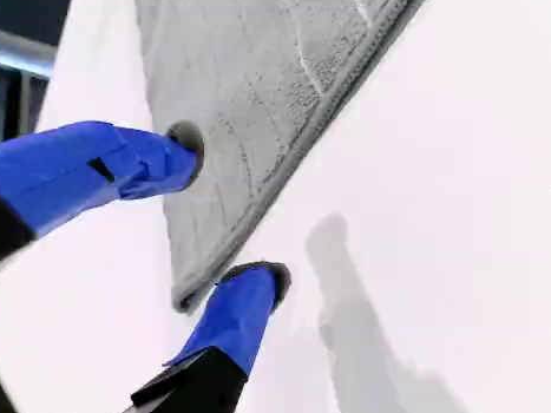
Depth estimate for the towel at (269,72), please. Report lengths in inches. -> 9 inches
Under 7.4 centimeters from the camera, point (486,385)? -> No
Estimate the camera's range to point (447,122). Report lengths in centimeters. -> 14 centimeters
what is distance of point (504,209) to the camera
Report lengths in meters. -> 0.12 meters
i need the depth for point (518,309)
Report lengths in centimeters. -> 11 centimeters
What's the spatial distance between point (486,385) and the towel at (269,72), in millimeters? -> 146 millimeters
